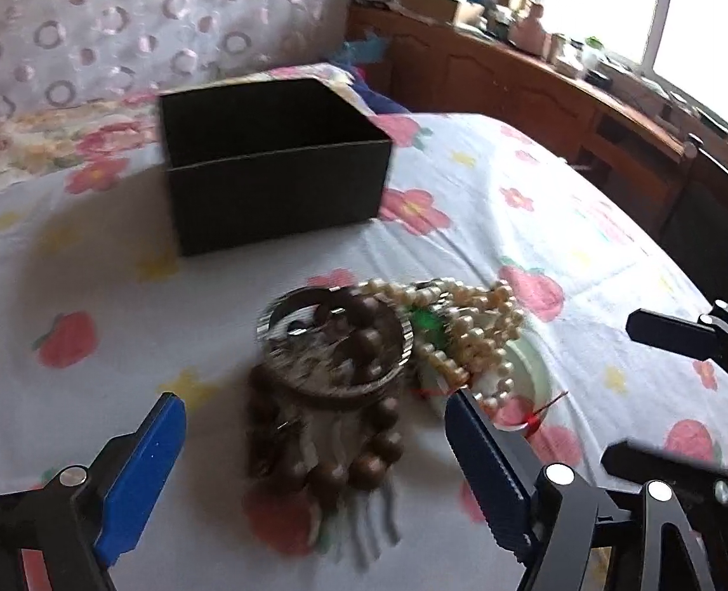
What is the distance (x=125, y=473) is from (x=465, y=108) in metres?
1.70

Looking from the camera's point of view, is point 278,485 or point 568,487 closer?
point 568,487

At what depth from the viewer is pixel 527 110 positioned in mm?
1241

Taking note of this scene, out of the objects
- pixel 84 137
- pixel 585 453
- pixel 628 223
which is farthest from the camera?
pixel 84 137

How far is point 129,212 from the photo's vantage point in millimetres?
213

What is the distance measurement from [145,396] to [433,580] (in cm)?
13.4

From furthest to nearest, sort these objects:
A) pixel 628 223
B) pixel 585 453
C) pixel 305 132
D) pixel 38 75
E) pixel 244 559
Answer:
pixel 38 75 > pixel 628 223 > pixel 305 132 > pixel 585 453 > pixel 244 559

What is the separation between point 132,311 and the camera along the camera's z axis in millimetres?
164

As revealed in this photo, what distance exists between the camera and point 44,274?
0.549 feet

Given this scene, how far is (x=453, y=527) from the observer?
126 mm

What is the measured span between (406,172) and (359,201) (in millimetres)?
90

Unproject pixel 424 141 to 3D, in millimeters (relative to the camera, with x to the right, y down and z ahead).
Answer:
(59, -142, 341)

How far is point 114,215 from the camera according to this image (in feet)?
0.69

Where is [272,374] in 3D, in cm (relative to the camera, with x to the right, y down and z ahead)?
(-3.4, 3.0, 14.1)

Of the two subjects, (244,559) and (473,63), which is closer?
(244,559)

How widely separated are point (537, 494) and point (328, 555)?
3.16 inches

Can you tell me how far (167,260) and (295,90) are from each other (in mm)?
166

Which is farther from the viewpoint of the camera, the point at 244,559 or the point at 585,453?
the point at 585,453

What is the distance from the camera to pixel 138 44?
4.340ft

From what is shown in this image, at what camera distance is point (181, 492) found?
116 millimetres

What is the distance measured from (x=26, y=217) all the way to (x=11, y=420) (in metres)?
0.16

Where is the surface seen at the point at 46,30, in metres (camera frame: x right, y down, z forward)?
(-1.349, -1.191, 0.973)

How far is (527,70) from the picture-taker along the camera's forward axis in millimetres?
1163
